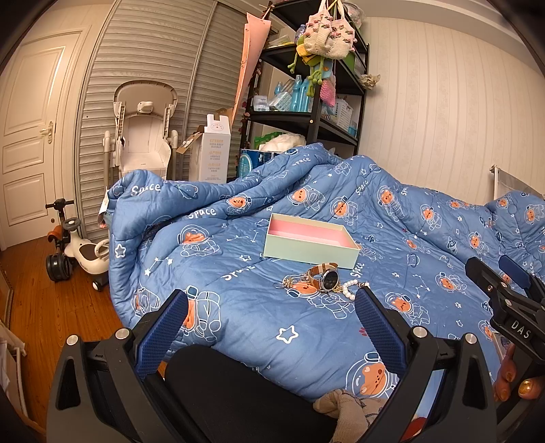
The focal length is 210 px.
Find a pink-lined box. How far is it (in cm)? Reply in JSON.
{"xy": [294, 240], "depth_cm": 41.7}
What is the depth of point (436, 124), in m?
1.057
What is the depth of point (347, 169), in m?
0.679
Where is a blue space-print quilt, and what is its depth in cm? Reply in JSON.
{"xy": [191, 237], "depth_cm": 42.3}
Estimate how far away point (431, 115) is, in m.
1.058
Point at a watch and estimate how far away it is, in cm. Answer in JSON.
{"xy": [328, 283], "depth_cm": 34.9}
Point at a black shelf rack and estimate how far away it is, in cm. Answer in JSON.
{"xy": [311, 125], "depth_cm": 92.4}
